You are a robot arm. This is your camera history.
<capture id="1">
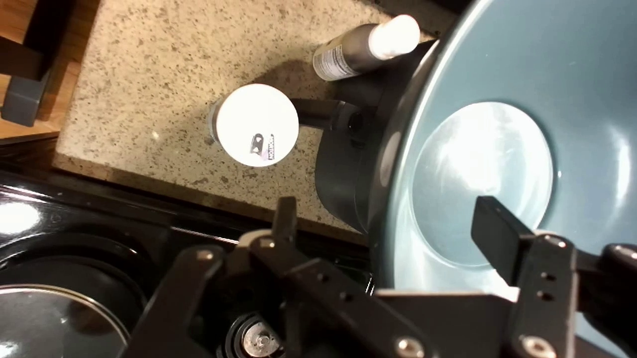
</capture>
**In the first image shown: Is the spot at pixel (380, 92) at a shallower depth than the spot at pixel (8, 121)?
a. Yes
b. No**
a

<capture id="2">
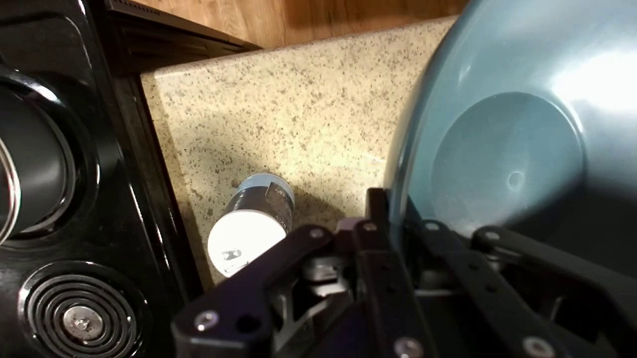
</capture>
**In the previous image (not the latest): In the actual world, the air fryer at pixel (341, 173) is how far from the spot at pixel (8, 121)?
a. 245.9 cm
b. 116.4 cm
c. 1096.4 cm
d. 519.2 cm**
b

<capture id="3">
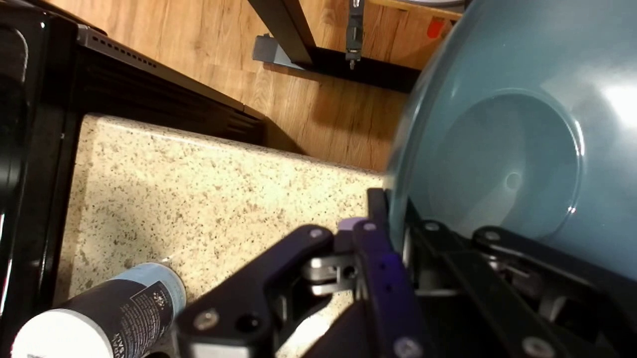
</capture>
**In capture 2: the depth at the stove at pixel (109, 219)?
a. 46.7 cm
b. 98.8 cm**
a

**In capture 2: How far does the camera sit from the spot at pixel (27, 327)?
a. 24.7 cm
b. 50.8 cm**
b

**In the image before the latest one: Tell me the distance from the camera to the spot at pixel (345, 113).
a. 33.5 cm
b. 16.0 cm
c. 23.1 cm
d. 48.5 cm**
d

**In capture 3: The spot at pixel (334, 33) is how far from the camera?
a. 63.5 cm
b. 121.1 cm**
b

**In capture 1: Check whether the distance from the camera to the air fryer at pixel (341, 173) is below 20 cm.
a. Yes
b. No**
b

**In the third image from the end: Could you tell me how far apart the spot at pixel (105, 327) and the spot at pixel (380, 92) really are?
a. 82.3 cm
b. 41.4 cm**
b

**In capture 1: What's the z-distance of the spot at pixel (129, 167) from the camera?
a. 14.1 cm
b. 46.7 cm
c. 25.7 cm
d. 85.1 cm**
b

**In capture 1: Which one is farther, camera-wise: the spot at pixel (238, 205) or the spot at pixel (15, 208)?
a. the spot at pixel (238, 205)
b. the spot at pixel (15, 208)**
a

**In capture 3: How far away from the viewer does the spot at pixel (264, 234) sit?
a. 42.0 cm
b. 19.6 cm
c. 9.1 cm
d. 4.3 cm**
a

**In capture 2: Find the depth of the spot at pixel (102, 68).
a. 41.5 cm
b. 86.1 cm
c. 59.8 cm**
a

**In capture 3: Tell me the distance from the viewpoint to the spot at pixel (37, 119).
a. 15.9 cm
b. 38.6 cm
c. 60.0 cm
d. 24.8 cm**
b

